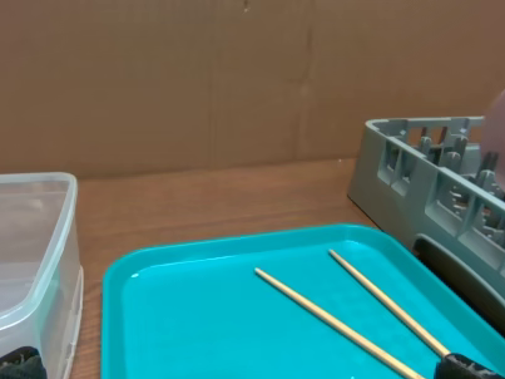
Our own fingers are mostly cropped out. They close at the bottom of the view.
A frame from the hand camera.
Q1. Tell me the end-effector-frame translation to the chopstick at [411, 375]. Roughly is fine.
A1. 126 millimetres right; 159 millimetres down; 150 millimetres forward.

